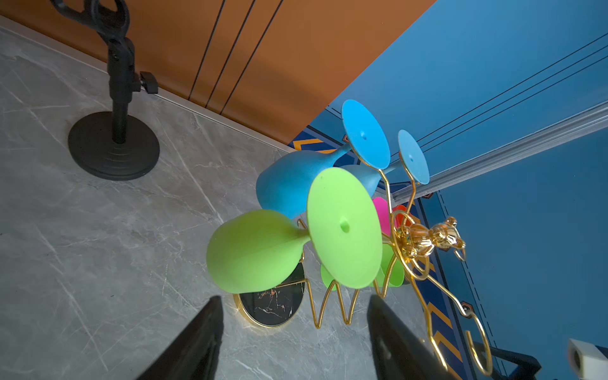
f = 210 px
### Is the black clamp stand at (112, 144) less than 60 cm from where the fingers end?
yep

